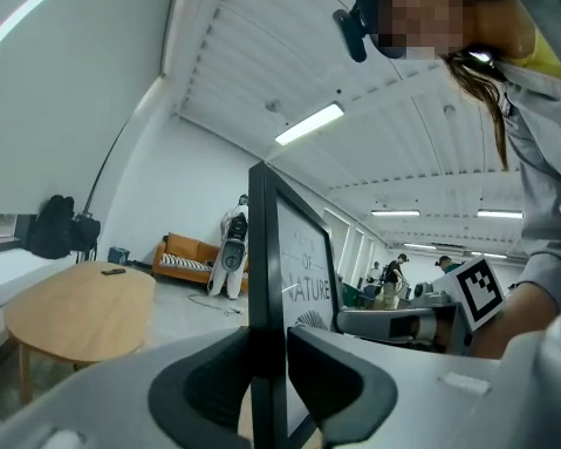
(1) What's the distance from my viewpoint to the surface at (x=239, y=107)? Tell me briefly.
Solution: Its depth is about 2.59 metres.
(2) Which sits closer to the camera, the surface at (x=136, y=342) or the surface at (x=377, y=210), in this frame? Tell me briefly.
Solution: That would be the surface at (x=136, y=342).
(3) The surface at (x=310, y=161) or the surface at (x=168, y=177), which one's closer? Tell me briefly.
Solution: The closer one is the surface at (x=168, y=177).
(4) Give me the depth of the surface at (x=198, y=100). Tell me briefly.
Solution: I'd say 2.53 metres.
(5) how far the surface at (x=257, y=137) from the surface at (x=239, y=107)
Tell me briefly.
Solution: I'd say 0.78 metres.
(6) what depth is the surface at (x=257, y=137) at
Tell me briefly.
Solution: Its depth is about 3.32 metres.
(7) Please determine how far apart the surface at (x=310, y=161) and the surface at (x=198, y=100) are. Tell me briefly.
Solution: The distance is about 2.42 metres.
